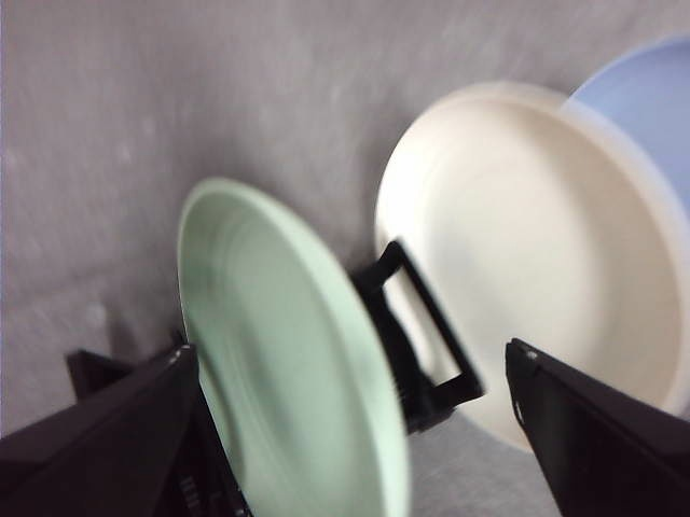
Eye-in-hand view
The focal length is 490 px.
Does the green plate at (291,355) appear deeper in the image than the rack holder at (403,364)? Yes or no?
No.
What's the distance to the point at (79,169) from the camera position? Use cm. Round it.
The depth is 39 cm.
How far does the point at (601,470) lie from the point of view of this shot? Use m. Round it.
It's 0.09 m away.
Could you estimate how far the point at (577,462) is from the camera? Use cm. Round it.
Looks like 10 cm.
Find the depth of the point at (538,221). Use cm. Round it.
Its depth is about 26 cm.
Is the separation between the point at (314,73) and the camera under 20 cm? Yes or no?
No.
